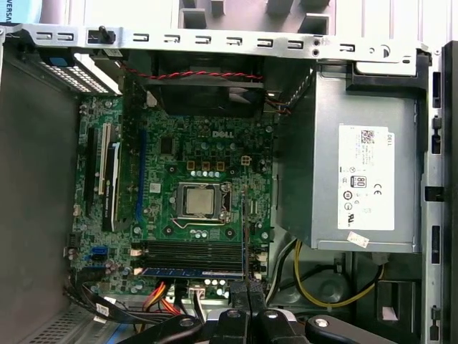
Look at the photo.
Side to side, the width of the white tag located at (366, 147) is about 42 millimetres.
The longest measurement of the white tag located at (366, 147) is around 77 millimetres.
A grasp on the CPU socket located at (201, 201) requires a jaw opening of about 45 millimetres.
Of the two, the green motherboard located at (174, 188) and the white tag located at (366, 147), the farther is the green motherboard.
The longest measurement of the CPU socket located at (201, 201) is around 65 millimetres.
